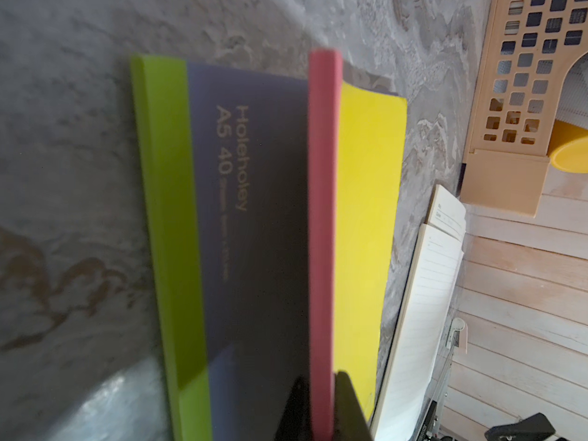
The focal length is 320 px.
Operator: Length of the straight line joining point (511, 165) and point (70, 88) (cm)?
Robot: Approximately 43 cm.
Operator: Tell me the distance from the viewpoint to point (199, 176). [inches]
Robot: Approximately 3 in.
